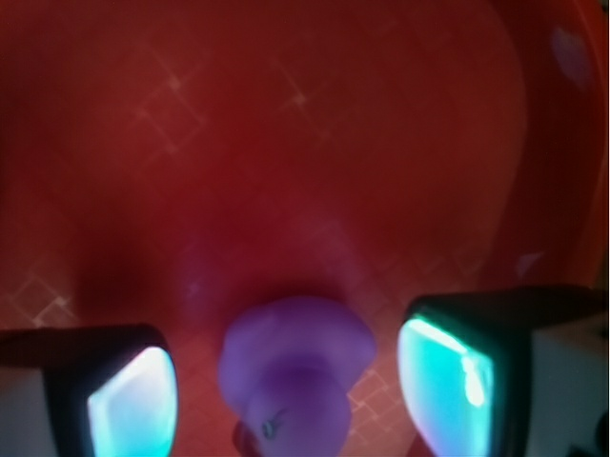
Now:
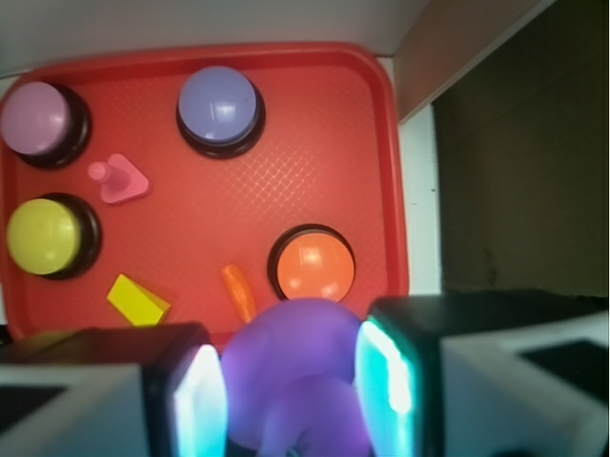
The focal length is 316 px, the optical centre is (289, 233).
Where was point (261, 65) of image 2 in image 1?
out of view
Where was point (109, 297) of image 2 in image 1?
out of view
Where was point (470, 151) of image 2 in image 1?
out of view
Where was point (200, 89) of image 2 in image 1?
out of view
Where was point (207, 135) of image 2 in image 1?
out of view
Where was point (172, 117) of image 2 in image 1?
out of view
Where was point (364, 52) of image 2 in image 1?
out of view
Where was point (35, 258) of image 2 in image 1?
out of view
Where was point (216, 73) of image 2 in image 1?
out of view
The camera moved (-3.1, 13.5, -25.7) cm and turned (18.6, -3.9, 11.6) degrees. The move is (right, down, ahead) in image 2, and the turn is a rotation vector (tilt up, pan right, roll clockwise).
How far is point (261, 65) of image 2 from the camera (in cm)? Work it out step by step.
Match in image 1: out of view, so can't triangulate
Depth by eye: about 31.2 cm
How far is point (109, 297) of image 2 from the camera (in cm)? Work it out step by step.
Match in image 1: out of view, so can't triangulate
Depth by eye: about 30.3 cm
